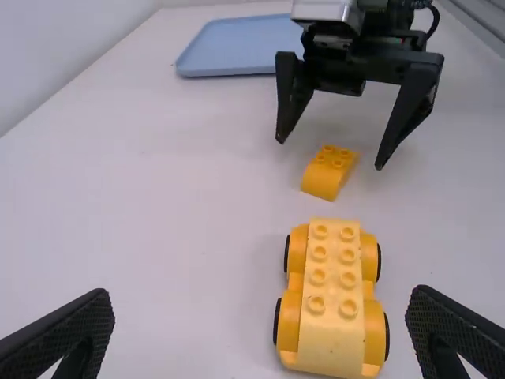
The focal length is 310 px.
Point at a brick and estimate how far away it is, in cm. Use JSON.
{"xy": [330, 171], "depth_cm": 26.4}
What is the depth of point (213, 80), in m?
0.466
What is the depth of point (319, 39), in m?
0.258
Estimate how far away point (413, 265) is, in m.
0.216
